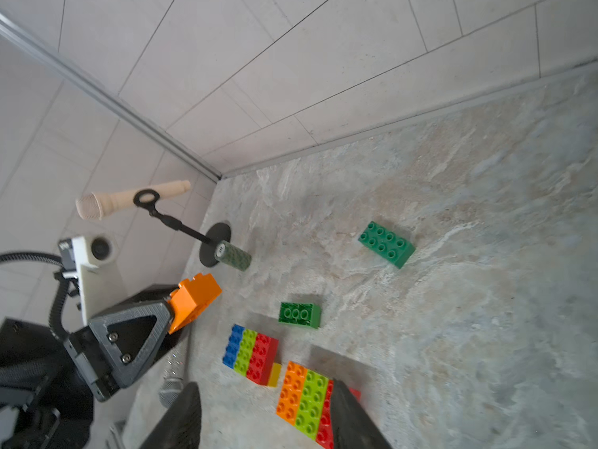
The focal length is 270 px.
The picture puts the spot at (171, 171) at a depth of 30.4 inches.
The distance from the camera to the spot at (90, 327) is 8.7 inches.
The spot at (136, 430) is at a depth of 22.3 inches.
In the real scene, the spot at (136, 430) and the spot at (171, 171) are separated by 25.4 inches, point to point.
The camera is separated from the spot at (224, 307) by 22.1 inches.
